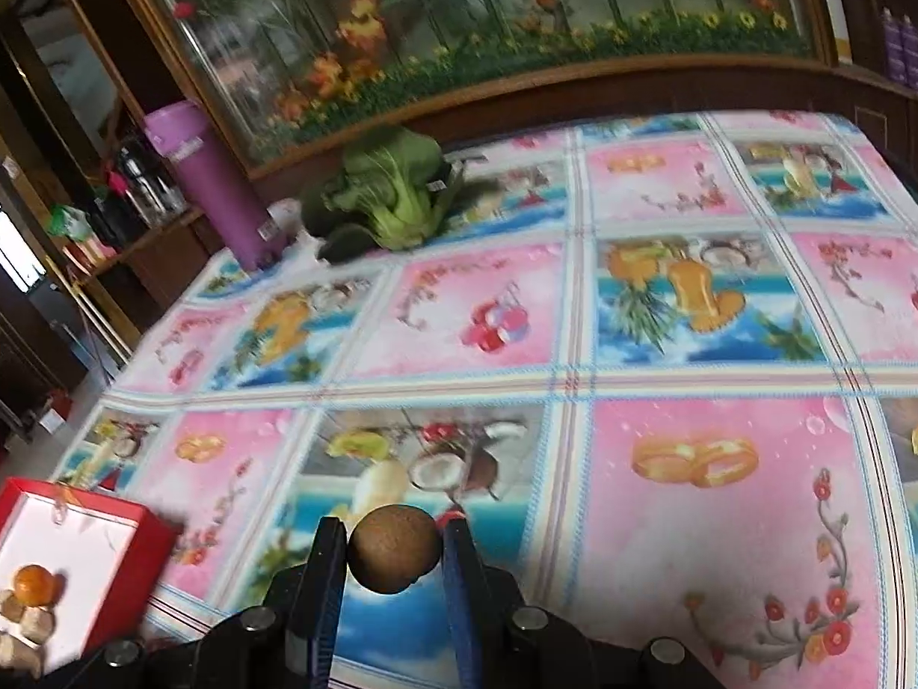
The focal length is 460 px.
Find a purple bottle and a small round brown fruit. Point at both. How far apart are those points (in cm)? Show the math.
Purple bottle: at (180, 133), depth ≈ 36.6 cm
Small round brown fruit: at (396, 545), depth ≈ 11.2 cm
Gap across the image ≈ 38.0 cm
Depth gap = 36.6 - 11.2 = 25.4 cm
Total distance = √(gap across the image² + depth gap²) = √(38.0² + 25.4²) = 45.7 cm
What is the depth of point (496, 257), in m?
0.297
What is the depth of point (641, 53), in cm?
71.9
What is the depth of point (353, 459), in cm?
22.4
